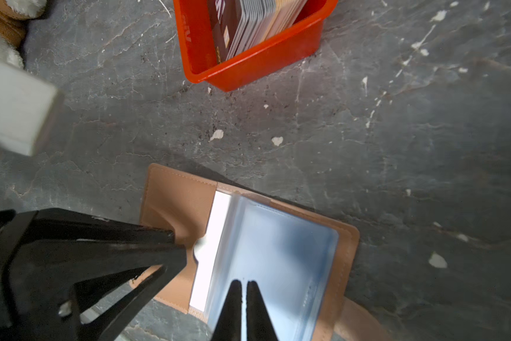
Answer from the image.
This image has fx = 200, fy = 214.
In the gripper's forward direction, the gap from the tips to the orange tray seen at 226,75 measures 8.6 centimeters.
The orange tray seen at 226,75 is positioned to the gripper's left.
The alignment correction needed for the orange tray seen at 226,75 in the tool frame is 1.1 centimeters left and 8.5 centimeters up.
